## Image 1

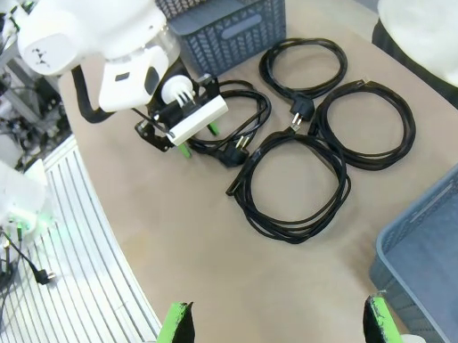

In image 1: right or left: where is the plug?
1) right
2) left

1

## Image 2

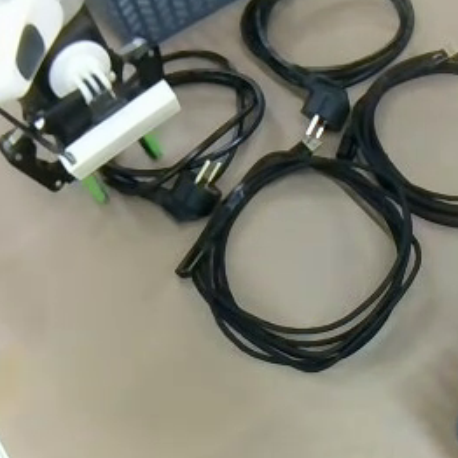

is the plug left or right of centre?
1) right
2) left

1

